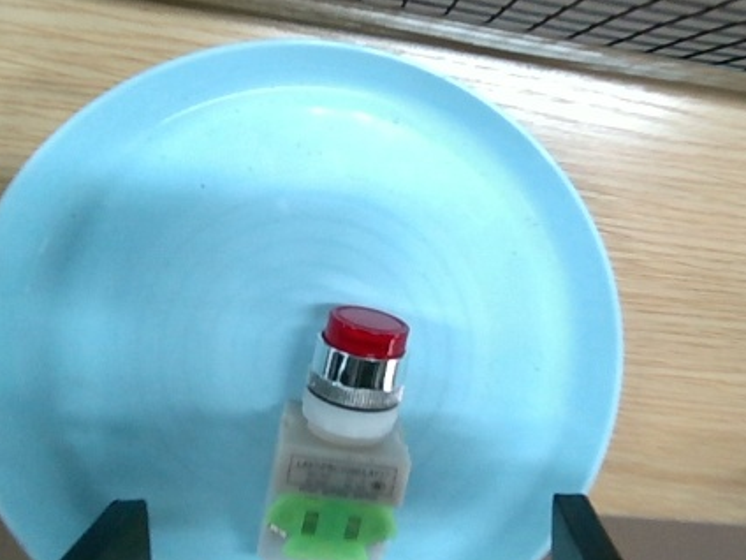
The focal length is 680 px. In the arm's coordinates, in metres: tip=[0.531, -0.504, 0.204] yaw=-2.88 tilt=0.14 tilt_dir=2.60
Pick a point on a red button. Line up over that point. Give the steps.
Red button: pixel (366, 333)
Spot straight below the gripper: (352, 469)
Gap right in the image ≈ 0.005 m
Gap up in the image ≈ 0.036 m
Image right, in the arm's axes = (cos(yaw), sin(yaw)) = (cos(-2.88), sin(-2.88)) = (-0.966, -0.259)
Image up, in the arm's axes = (-sin(yaw), cos(yaw)) = (0.259, -0.966)
Move = gap right · image right + gap up · image up = 0.005 · (-0.966, -0.259) + 0.036 · (0.259, -0.966) = (0.004, -0.036) m
New position = tip + move = (0.531, -0.504) + (0.004, -0.036) = (0.535, -0.540) m
Distance to move = √(0.004² + (-0.036)²) = 0.036 m
Already lined up (within 0.02 m)? 0.036 ≥ 0.02, so no
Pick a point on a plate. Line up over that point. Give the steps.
Plate: pixel (254, 185)
Spot straight below the gripper: (352, 469)
Gap right in the image ≈ -0.024 m
Gap up in the image ≈ 0.075 m
Image right, in the arm's axes = (cos(yaw), sin(yaw)) = (cos(-2.88), sin(-2.88)) = (-0.966, -0.259)
Image up, in the arm's axes = (-sin(yaw), cos(yaw)) = (0.259, -0.966)
Move = gap right · image right + gap up · image up = -0.024 · (-0.966, -0.259) + 0.075 · (0.259, -0.966) = (0.043, -0.066) m
New position = tip + move = (0.531, -0.504) + (0.043, -0.066) = (0.574, -0.570) m
Distance to move = √(0.043² + (-0.066)²) = 0.079 m
Already lined up (within 0.02 m)? 0.079 ≥ 0.02, so no
